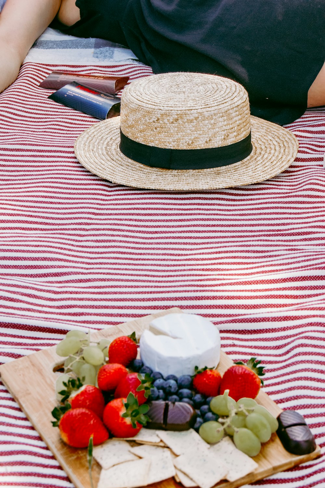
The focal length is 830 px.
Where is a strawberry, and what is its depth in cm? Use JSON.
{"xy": [79, 426], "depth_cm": 77.5}
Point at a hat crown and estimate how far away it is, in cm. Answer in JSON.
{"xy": [185, 110], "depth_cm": 115.1}
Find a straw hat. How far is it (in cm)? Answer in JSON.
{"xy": [186, 137], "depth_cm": 116.3}
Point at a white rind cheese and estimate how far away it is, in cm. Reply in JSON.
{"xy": [180, 344], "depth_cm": 82.7}
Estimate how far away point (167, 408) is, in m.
0.79
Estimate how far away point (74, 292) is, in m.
1.00
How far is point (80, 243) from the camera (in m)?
1.08
